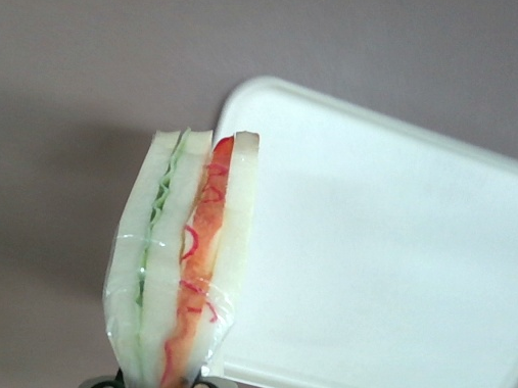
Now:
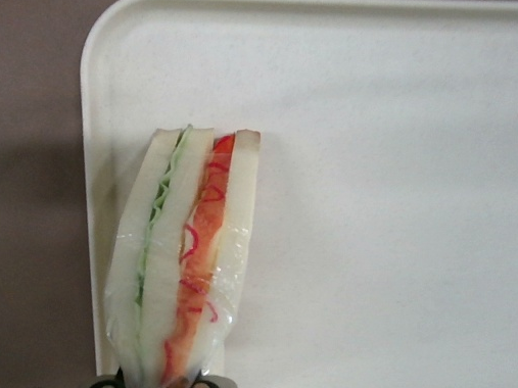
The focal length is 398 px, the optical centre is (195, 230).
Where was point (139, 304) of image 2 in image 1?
moved
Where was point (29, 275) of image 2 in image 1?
hidden
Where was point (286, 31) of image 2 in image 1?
[337, 120]
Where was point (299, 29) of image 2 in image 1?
[344, 121]
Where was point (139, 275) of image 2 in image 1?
moved
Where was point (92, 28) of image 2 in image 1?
[238, 88]
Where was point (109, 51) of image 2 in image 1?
[241, 102]
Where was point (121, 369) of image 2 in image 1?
on the gripper
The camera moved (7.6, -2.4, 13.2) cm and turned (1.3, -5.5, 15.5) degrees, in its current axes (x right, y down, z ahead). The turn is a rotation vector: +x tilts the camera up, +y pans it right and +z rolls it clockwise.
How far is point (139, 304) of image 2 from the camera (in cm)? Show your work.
In image 1: it moved, so can't triangulate
Depth ≈ 12.8 cm
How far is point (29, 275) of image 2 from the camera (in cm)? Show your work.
In image 1: hidden, so can't triangulate
Depth ≈ 20.9 cm
